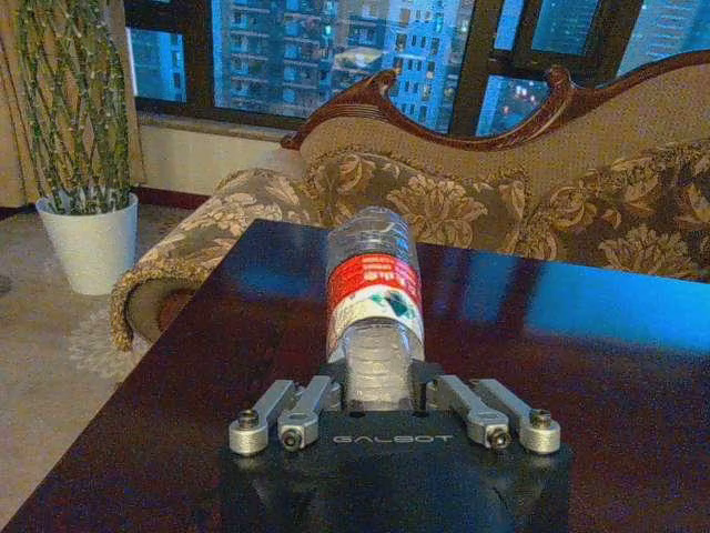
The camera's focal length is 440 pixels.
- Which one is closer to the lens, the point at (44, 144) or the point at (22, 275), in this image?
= point at (44, 144)
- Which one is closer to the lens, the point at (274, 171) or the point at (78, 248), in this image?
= point at (274, 171)
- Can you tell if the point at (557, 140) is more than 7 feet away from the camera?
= no
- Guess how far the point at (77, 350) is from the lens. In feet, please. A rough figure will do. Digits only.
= 4
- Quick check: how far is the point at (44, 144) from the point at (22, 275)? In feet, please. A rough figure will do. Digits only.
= 2
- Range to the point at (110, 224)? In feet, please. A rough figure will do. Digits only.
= 5
